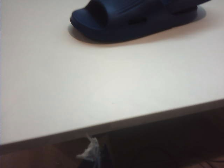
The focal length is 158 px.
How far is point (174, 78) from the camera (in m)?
0.232
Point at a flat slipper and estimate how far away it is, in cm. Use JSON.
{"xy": [133, 17], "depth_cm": 28.4}
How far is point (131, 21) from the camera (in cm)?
28.5
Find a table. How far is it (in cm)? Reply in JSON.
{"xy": [105, 80], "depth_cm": 22.7}
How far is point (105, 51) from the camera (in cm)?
27.2
